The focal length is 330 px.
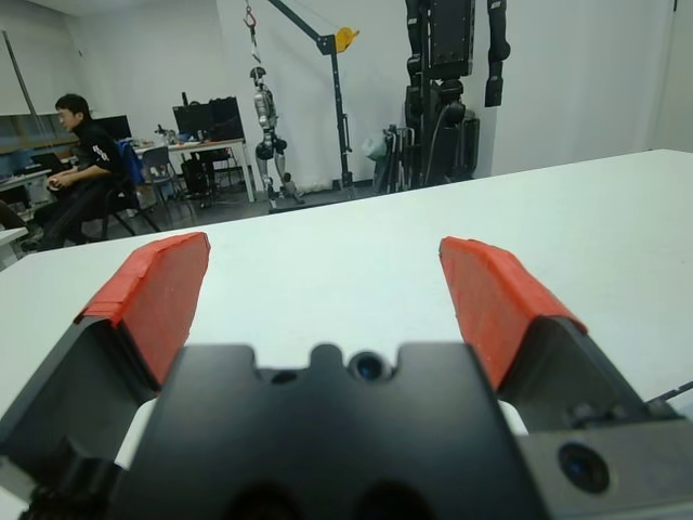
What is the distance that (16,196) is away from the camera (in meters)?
2.509

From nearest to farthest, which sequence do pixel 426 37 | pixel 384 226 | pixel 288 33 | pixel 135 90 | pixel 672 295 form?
pixel 672 295 < pixel 384 226 < pixel 426 37 < pixel 288 33 < pixel 135 90

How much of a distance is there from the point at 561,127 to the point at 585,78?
40.6cm

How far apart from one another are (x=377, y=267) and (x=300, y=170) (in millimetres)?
3476

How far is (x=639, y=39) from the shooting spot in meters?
2.549

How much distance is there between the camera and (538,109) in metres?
2.891

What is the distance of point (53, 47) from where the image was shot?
349.1cm

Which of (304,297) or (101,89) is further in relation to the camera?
(101,89)

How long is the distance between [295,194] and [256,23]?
1.605 meters

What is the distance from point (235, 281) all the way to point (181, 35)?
168.05 inches

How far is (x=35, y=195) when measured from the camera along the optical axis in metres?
2.575

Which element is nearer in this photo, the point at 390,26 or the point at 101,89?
the point at 390,26

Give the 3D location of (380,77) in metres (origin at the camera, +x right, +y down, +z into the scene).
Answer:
(0.540, -1.985, 3.290)

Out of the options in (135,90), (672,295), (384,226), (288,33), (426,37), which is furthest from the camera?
(135,90)

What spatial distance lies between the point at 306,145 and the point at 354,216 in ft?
10.494

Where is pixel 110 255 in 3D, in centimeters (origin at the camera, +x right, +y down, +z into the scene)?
(-39.6, -3.4, 59.6)

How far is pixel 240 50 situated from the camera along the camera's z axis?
311.3 centimetres

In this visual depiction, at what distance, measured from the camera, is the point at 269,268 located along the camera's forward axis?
448 millimetres

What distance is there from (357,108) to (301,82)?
630 mm

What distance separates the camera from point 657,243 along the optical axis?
0.362 meters

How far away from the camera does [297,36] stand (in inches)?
121.24

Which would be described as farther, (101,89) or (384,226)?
(101,89)

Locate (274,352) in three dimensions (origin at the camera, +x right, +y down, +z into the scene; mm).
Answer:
(-45, 67, 278)
